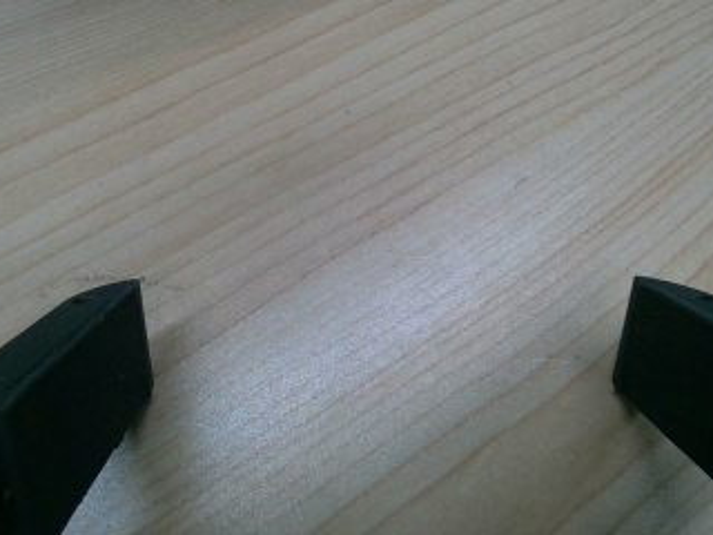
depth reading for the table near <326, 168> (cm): 10.8
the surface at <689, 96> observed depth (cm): 12.1
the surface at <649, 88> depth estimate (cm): 12.2
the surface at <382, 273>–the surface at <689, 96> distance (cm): 9.0
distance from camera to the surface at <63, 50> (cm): 12.1
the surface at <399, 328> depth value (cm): 9.2
